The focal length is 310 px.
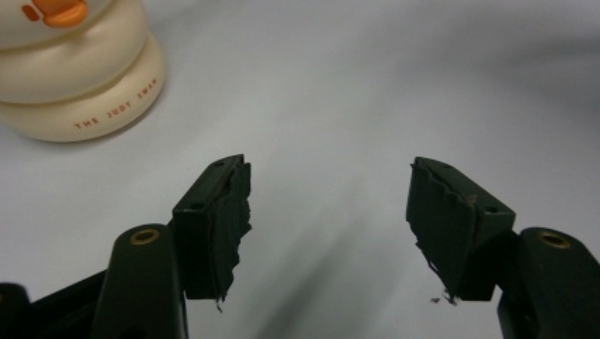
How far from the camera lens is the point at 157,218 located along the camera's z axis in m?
0.169

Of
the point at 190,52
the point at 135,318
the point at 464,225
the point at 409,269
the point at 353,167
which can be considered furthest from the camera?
the point at 190,52

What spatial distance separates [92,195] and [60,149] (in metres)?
0.044

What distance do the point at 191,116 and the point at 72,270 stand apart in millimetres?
110

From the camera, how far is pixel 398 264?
0.531 ft

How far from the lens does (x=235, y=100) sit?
21.5 cm

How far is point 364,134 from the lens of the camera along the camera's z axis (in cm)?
20.4

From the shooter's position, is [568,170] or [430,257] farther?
[568,170]

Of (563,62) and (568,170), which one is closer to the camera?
(568,170)

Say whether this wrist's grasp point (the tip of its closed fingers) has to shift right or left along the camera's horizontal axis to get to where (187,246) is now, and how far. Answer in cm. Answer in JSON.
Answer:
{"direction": "left", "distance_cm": 3.6}

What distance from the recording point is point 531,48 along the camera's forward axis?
0.259 m

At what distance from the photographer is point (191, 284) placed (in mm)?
75

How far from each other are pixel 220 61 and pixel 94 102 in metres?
0.096

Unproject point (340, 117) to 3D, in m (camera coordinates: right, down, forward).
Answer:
(0.028, -0.036, 0.211)

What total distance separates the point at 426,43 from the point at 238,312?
24.8 cm

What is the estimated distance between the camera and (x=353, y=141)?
201mm

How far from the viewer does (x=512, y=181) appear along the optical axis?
7.53 inches

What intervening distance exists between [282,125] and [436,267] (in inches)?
5.59

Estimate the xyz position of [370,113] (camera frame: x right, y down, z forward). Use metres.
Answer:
(0.049, -0.039, 0.214)

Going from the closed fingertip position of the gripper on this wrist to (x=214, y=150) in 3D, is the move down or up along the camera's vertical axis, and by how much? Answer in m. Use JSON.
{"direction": "up", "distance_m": 0.020}

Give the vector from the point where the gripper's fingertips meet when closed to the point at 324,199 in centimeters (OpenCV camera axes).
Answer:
(0.5, 1.0, 6.6)

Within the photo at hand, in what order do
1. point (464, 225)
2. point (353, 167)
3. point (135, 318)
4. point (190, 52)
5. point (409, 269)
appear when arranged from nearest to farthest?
1. point (135, 318)
2. point (464, 225)
3. point (409, 269)
4. point (353, 167)
5. point (190, 52)

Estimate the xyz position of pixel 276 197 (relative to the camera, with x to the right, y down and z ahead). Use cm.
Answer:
(-1.4, 1.6, 17.9)

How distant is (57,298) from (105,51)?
0.139 m

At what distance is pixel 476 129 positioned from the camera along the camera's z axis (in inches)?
8.33

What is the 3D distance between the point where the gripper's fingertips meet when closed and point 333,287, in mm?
67
